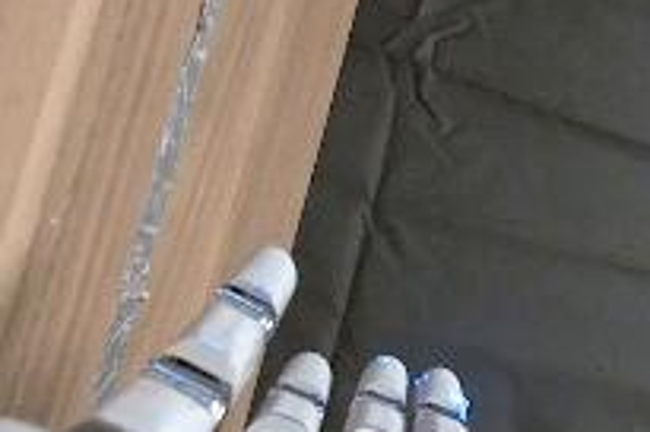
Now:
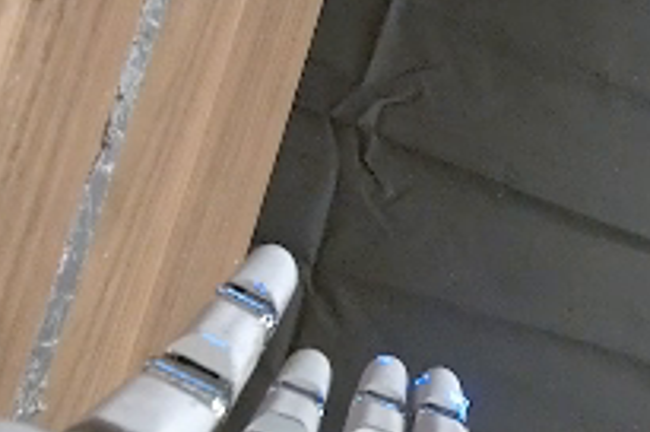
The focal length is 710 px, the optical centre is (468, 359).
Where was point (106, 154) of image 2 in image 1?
[200, 38]
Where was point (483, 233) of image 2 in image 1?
[541, 164]
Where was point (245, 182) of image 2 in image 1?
[308, 112]
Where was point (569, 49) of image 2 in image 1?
out of view
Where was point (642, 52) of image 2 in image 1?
out of view
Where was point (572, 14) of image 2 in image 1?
out of view
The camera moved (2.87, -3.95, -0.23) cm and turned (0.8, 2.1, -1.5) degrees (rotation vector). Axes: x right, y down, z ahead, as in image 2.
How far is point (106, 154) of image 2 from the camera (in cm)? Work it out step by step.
Match in image 1: (200, 38)
Lens distortion: small, but non-square pixels can throw off triangulation
Depth ~ 27.1 cm
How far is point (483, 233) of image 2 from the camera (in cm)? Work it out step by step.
Match in image 1: (541, 164)
Lens distortion: small, but non-square pixels can throw off triangulation
Depth ~ 55.8 cm
